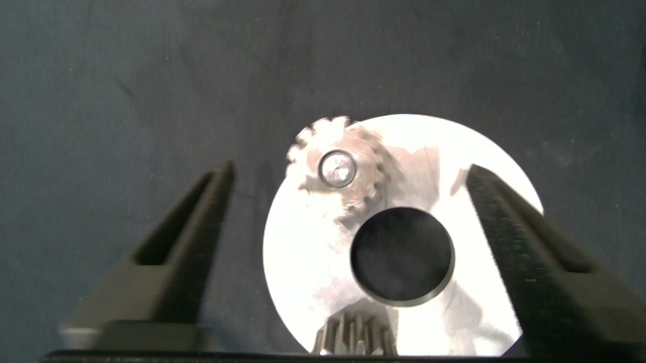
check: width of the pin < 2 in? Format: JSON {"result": true}
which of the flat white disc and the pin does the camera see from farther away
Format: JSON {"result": "flat white disc"}
